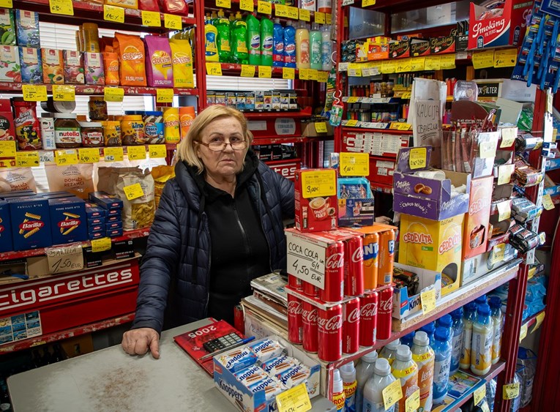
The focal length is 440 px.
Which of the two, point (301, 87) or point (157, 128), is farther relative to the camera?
point (301, 87)

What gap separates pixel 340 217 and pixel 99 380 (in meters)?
0.92

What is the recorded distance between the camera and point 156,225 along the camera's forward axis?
2.07 meters

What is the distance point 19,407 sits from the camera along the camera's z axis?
123cm

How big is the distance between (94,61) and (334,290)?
2410mm

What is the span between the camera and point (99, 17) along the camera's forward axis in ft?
10.00

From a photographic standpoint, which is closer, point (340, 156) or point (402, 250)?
point (340, 156)

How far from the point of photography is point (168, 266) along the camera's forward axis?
2.02 meters

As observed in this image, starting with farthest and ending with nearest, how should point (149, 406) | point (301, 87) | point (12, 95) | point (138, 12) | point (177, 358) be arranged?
1. point (301, 87)
2. point (12, 95)
3. point (138, 12)
4. point (177, 358)
5. point (149, 406)

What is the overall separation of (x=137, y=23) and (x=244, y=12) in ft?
4.09

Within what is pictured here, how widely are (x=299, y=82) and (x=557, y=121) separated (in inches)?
113

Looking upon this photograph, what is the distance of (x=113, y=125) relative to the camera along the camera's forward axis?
2.95m

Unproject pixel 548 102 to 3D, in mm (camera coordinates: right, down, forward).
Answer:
(1460, -565, 2365)

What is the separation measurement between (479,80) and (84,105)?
4257 mm

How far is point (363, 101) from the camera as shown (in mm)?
3787

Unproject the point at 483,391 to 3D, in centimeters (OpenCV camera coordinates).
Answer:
(95, 87, 204)

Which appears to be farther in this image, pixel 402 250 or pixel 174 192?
pixel 174 192

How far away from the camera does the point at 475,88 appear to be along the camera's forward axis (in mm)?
2072

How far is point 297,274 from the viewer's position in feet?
4.27

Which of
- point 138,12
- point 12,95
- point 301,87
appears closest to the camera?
point 138,12

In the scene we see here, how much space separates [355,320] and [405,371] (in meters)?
0.40

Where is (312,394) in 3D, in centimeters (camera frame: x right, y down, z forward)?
(10, 56, 129)

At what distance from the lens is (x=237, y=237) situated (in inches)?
87.0
